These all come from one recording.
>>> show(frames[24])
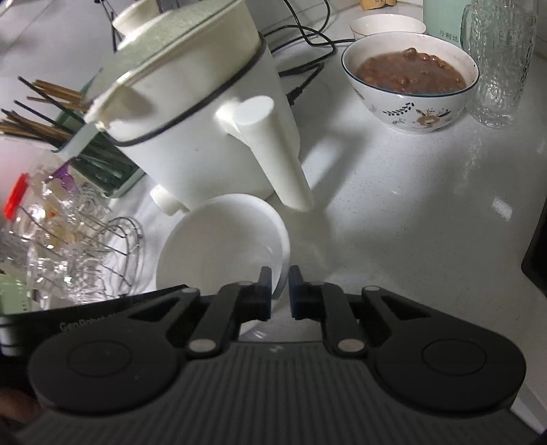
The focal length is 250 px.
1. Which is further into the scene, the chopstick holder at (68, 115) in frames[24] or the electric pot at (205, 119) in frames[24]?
chopstick holder
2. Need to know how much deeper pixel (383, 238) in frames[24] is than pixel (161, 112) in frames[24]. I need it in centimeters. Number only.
5.5
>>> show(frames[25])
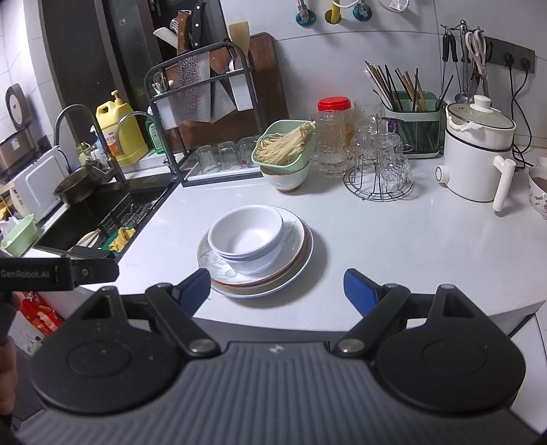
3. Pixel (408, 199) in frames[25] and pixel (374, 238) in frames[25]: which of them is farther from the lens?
pixel (408, 199) in frames[25]
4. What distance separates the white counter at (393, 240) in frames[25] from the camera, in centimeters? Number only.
41.8
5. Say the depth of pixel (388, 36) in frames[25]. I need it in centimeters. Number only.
52.8
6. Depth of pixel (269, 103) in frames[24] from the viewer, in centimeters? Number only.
12.9
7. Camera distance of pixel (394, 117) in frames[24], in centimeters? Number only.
21.4
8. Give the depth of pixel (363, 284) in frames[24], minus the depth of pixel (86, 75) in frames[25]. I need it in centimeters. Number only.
-65.5
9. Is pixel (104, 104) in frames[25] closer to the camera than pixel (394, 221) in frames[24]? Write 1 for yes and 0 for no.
0
